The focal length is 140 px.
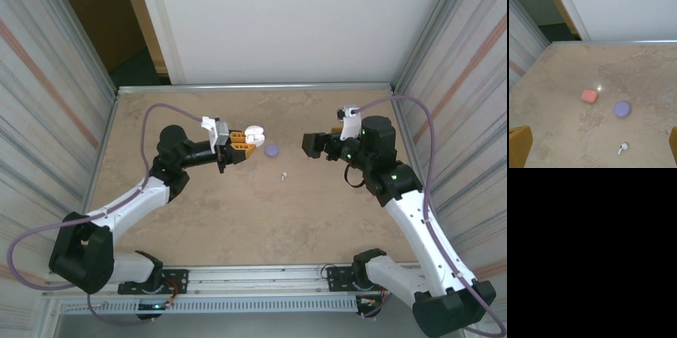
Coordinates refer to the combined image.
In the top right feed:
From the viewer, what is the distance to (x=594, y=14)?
67.1cm

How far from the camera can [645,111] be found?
0.389 meters

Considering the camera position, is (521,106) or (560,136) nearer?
(560,136)

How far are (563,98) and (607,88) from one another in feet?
0.596

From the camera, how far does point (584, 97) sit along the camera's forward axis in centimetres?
49.0

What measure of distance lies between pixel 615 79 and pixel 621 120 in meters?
0.162

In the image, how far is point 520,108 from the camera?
62.2 centimetres

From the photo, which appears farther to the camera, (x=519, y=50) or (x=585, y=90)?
(x=519, y=50)

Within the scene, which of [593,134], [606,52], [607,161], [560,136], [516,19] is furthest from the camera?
[516,19]

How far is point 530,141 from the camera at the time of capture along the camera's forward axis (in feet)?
0.320

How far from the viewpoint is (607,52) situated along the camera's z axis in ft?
2.029

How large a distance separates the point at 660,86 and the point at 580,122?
281mm

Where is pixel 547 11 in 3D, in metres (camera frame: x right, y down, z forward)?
(-0.975, -1.548, 2.962)

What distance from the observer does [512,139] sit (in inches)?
3.07

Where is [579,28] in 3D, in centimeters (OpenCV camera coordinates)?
(-7.6, -32.2, 79.8)

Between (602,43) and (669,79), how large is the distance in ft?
1.235

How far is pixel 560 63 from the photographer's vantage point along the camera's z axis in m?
0.711
